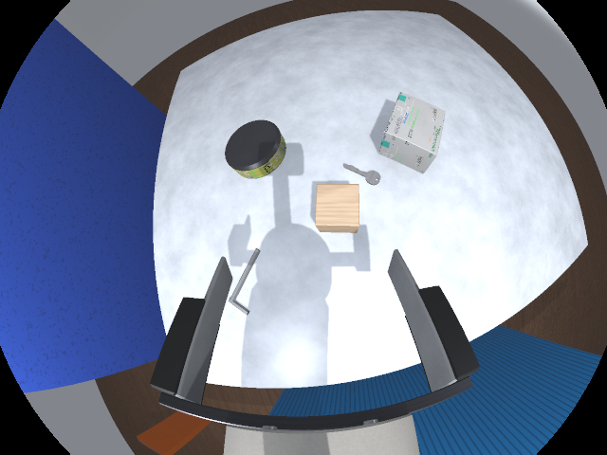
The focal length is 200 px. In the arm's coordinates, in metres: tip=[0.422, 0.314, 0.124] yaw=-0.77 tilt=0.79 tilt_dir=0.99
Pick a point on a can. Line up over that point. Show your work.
Can: pixel (255, 149)
Going straight down, the gripper lands at: (326, 266)
Error right in the picture ≈ -0.078 m
Error up in the picture ≈ 0.152 m
Picture right, in the arm's axes = (cos(yaw), sin(yaw)) = (cos(-0.77), sin(-0.77)) = (0.718, -0.696)
Picture up, in the arm's axes = (-sin(yaw), cos(yaw)) = (0.696, 0.718)
Move = error right × picture right + error up × picture up = -0.078 × (0.718, -0.696) + 0.152 × (0.696, 0.718) = (0.050, 0.163) m
Target = tip + move = (0.422, 0.314) + (0.050, 0.163) = (0.472, 0.477) m
Distance to move = √(0.050² + 0.163²) = 0.170 m
Lined up to begin with (within 0.02 m)? 0.170 ≥ 0.02, so no
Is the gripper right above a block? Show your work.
Block: pixel (338, 208)
Going straight down, the gripper lands at: (326, 266)
Error right in the picture ≈ 0.019 m
Error up in the picture ≈ 0.058 m
Picture right, in the arm's axes = (cos(yaw), sin(yaw)) = (cos(-0.77), sin(-0.77)) = (0.718, -0.696)
Picture up, in the arm's axes = (-sin(yaw), cos(yaw)) = (0.696, 0.718)
Move = error right × picture right + error up × picture up = 0.019 × (0.718, -0.696) + 0.058 × (0.696, 0.718) = (0.054, 0.028) m
Target = tip + move = (0.422, 0.314) + (0.054, 0.028) = (0.476, 0.342) m
Distance to move = √(0.054² + 0.028²) = 0.061 m
Lined up (within 0.02 m)? 0.061 ≥ 0.02, so no
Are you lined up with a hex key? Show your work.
Hex key: pixel (242, 282)
Going straight down, the gripper lands at: (326, 266)
Error right in the picture ≈ -0.108 m
Error up in the picture ≈ -0.017 m
Picture right, in the arm's axes = (cos(yaw), sin(yaw)) = (cos(-0.77), sin(-0.77)) = (0.718, -0.696)
Picture up, in the arm's axes = (-sin(yaw), cos(yaw)) = (0.696, 0.718)
Move = error right × picture right + error up × picture up = -0.108 × (0.718, -0.696) + (-0.017) × (0.696, 0.718) = (-0.089, 0.063) m
Target = tip + move = (0.422, 0.314) + (-0.089, 0.063) = (0.333, 0.377) m
Distance to move = √((-0.089)² + 0.063²) = 0.109 m
Lined up (within 0.02 m)? 0.109 ≥ 0.02, so no
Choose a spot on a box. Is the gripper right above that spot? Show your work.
Box: pixel (413, 133)
Going straight down, the gripper lands at: (326, 266)
Error right in the picture ≈ 0.117 m
Error up in the picture ≈ 0.139 m
Picture right, in the arm's axes = (cos(yaw), sin(yaw)) = (cos(-0.77), sin(-0.77)) = (0.718, -0.696)
Picture up, in the arm's axes = (-sin(yaw), cos(yaw)) = (0.696, 0.718)
Move = error right × picture right + error up × picture up = 0.117 × (0.718, -0.696) + 0.139 × (0.696, 0.718) = (0.181, 0.018) m
Target = tip + move = (0.422, 0.314) + (0.181, 0.018) = (0.603, 0.332) m
Distance to move = √(0.181² + 0.018²) = 0.182 m
Lined up (within 0.02 m)? 0.182 ≥ 0.02, so no
